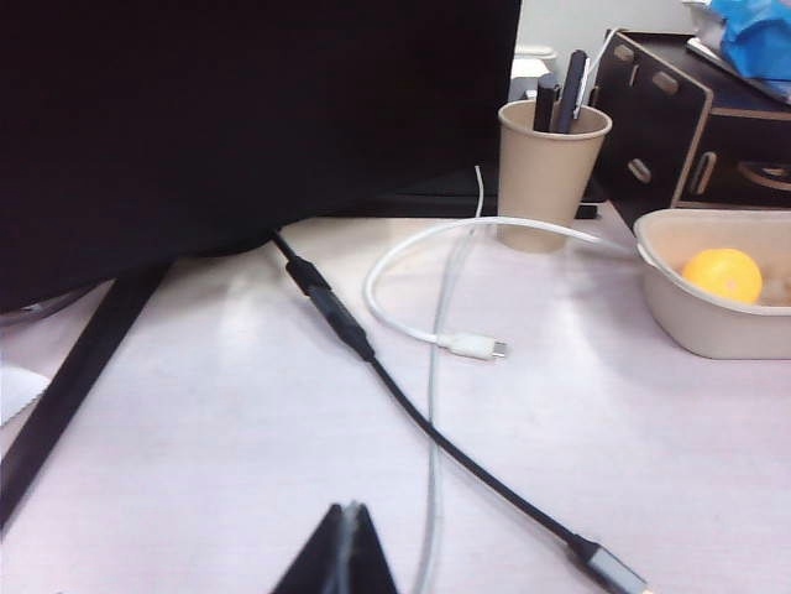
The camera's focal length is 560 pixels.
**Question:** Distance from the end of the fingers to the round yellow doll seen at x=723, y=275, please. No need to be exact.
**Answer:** about 0.31 m

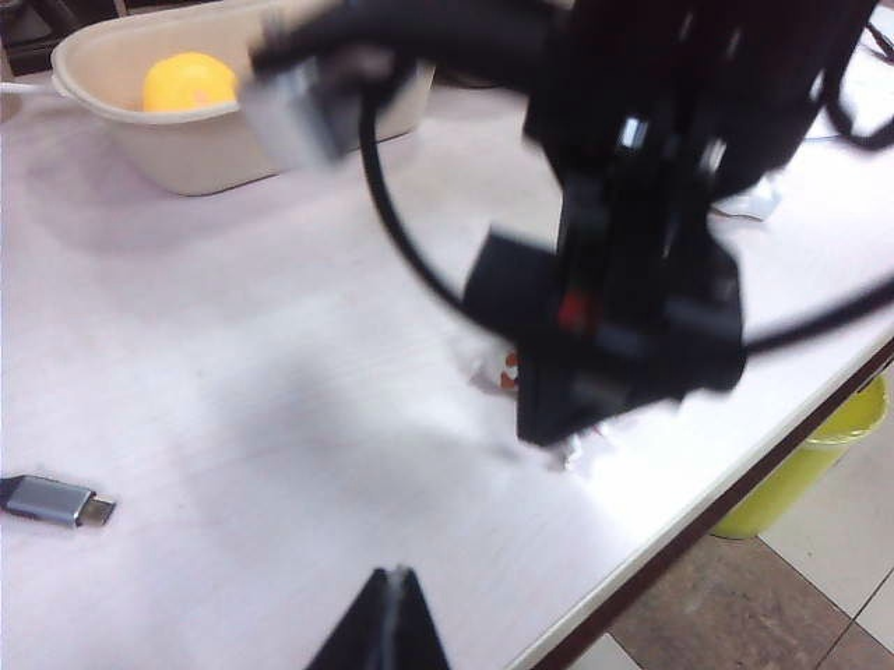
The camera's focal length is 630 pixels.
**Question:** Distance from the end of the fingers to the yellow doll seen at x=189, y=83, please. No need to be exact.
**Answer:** about 0.28 m

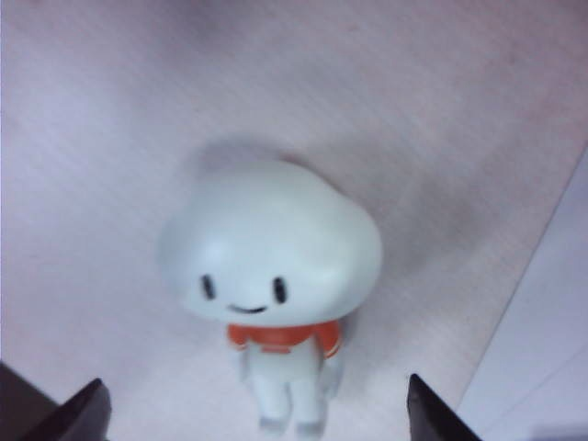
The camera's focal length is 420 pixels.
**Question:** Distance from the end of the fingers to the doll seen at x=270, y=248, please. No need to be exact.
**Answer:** about 0.03 m

